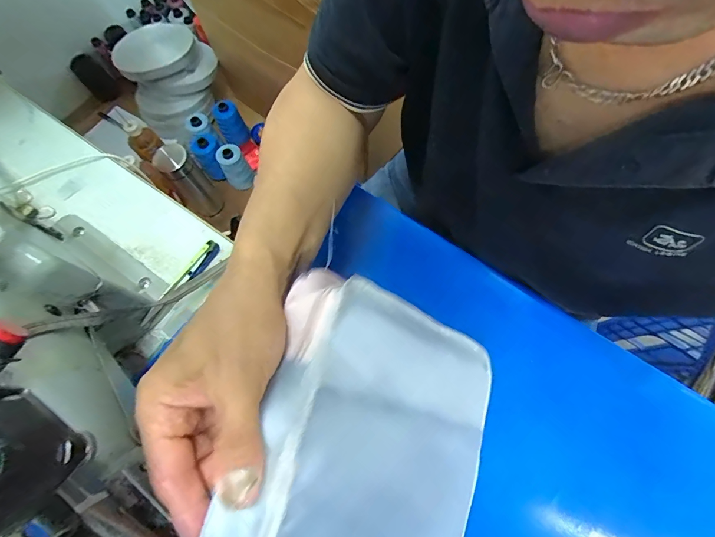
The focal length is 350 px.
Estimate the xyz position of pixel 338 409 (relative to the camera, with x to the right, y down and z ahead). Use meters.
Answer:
(-0.011, 0.082, 0.204)

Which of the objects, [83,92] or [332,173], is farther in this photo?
[83,92]

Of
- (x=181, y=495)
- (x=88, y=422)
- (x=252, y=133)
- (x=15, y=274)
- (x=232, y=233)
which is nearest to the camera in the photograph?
(x=181, y=495)

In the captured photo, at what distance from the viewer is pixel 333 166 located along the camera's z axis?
1.023ft

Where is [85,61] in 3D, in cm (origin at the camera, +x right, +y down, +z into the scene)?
(-72.7, -55.3, 94.2)

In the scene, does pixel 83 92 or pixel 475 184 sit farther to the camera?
pixel 83 92

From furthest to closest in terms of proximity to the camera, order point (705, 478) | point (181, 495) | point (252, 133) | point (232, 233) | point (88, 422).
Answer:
point (252, 133) → point (232, 233) → point (705, 478) → point (88, 422) → point (181, 495)

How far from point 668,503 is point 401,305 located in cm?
31.9

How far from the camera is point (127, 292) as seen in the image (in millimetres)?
343

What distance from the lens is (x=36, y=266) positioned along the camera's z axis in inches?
10.44

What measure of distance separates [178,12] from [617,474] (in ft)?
4.19

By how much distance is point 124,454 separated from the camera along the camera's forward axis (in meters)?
0.21

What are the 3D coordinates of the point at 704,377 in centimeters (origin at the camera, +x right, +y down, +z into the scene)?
(49.6, 15.7, 50.1)

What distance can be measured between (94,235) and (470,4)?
0.47m

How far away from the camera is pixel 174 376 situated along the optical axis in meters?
0.18

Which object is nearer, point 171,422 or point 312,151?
point 171,422

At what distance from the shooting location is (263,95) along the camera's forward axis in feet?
3.55

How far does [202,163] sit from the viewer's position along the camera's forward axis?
901mm

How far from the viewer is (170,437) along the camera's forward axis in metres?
0.18

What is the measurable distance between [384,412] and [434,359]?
2.69 inches

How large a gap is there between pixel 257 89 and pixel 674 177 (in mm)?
1109

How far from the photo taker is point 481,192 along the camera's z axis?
1.025 ft

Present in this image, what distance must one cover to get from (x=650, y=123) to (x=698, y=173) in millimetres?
33
